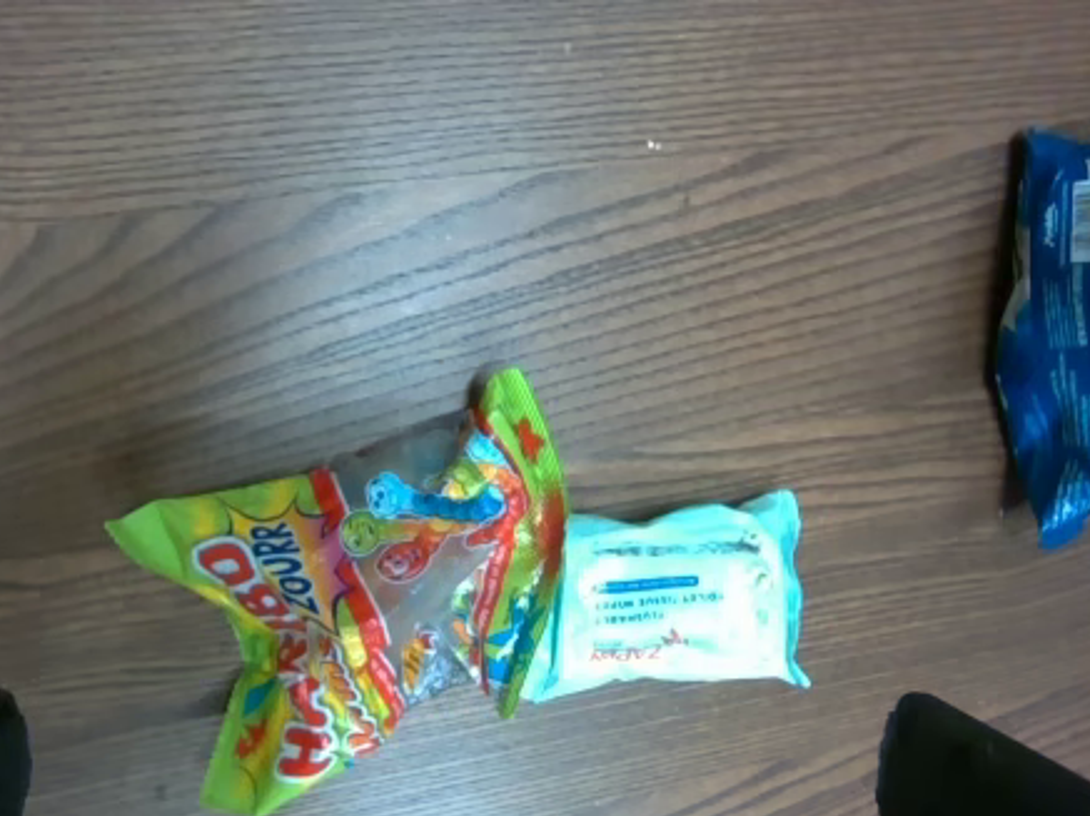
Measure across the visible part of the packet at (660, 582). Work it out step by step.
Actual size ≈ 6.6 cm
Edge pixels: (657, 519), (666, 678)
Apparent size = √((666 − 657)² + (678 − 519)²) = 159 px
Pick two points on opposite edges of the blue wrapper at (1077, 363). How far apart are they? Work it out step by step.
Actual size ≈ 17.8 cm
Edge pixels: (1070, 538), (1086, 147)
Apparent size = √((1086 − 1070)² + (538 − 147)²) = 391 px
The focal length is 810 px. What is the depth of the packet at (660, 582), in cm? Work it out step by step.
Depth = focal length × actual size / apparent size = 810 × 6.6 / 159 = 33.6 cm
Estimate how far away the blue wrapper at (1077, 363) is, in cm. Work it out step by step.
Depth = focal length × actual size / apparent size = 810 × 17.8 / 391 = 36.9 cm
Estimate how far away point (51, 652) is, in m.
0.32
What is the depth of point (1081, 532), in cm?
40.7
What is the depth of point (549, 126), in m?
0.33
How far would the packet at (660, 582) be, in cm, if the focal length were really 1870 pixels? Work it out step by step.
Depth = focal length × actual size / apparent size = 1870 × 6.6 / 159 = 77.6 cm
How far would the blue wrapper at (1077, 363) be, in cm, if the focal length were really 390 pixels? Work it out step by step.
Depth = focal length × actual size / apparent size = 390 × 17.8 / 391 = 17.8 cm
